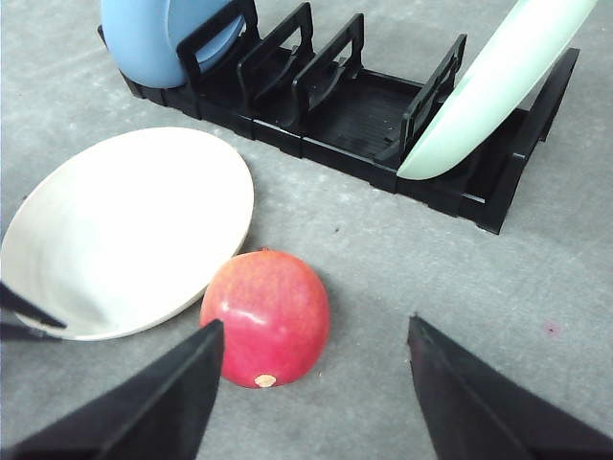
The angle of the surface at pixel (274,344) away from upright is 38°.
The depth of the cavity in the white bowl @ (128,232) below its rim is 28 millimetres.
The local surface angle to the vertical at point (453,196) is 12°.
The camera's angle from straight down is 36°.
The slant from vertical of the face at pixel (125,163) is 18°.
